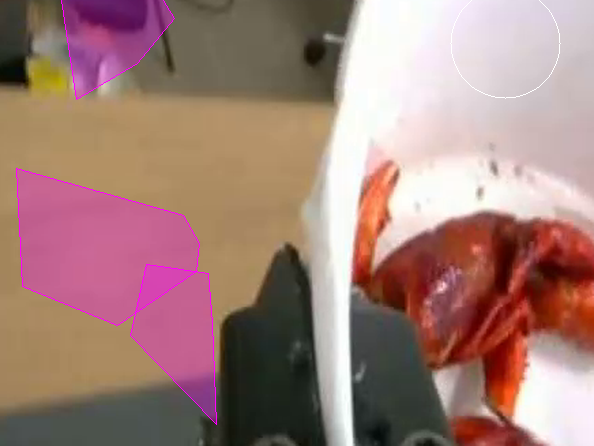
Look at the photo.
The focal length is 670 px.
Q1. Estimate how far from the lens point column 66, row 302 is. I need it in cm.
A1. 47.8 centimeters.

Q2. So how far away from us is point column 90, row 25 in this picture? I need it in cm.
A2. 193.2 centimeters.

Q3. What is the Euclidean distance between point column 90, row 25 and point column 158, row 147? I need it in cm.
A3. 145.5 centimeters.

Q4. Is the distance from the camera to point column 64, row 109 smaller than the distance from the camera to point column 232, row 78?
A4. Yes.

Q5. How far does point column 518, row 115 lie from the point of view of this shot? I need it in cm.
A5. 23.7 centimeters.

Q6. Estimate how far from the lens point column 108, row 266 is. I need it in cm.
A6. 51.2 centimeters.

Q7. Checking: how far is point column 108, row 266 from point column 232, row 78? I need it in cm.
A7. 170.1 centimeters.

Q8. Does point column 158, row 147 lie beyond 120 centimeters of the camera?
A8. No.

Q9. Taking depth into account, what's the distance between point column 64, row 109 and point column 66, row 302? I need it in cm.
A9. 16.9 centimeters.

